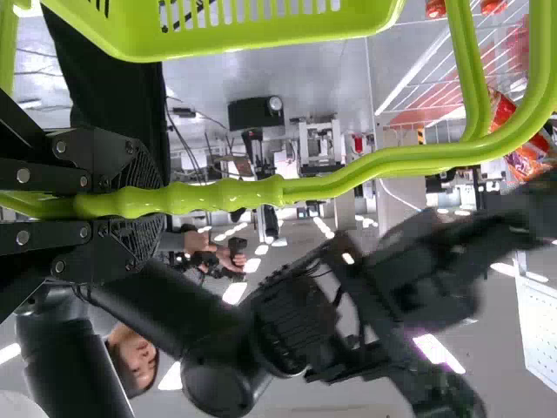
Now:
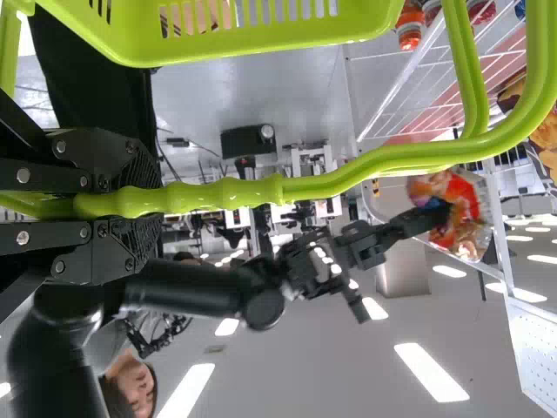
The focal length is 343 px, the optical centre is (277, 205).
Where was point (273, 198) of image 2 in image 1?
moved
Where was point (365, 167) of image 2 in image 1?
moved
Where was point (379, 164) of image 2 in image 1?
moved
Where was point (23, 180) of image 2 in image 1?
on the gripper
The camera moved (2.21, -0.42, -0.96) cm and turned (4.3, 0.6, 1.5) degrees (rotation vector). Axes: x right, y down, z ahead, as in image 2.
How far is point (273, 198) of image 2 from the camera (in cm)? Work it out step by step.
In image 1: it moved, so can't triangulate
Estimated depth: about 14.6 cm
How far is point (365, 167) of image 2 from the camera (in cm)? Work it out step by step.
In image 1: it moved, so can't triangulate
Estimated depth: about 14.7 cm
